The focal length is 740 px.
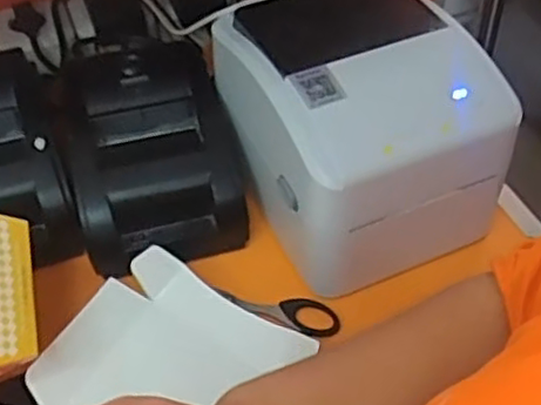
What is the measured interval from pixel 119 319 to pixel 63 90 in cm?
19.7

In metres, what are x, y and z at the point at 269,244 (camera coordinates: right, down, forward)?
(-0.001, 0.035, 0.610)

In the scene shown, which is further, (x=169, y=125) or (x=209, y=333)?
(x=169, y=125)

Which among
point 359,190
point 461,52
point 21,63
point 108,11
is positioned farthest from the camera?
point 108,11

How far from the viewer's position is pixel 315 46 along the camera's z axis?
1.731 ft

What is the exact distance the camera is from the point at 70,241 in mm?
596

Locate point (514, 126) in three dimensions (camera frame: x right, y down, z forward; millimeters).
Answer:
(171, -53, 512)

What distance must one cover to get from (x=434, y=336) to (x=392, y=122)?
0.171m

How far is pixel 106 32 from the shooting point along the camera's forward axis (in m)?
0.722

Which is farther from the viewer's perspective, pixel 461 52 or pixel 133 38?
pixel 133 38

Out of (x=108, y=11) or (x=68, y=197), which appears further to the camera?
(x=108, y=11)

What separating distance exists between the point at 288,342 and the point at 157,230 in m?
0.144

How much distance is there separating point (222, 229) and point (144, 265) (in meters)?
0.078

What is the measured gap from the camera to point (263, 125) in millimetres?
542

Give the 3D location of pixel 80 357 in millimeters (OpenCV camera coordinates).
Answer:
(-131, 107, 509)

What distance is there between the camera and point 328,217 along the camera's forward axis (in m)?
0.498

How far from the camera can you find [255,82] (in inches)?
20.74

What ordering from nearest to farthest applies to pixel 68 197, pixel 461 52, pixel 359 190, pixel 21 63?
pixel 359 190 < pixel 461 52 < pixel 68 197 < pixel 21 63

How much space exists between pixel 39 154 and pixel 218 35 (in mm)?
168

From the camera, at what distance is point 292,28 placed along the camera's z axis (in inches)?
21.55

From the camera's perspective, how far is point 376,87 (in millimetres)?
507

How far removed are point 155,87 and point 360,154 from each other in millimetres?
205

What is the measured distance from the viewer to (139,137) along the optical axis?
1.942 feet
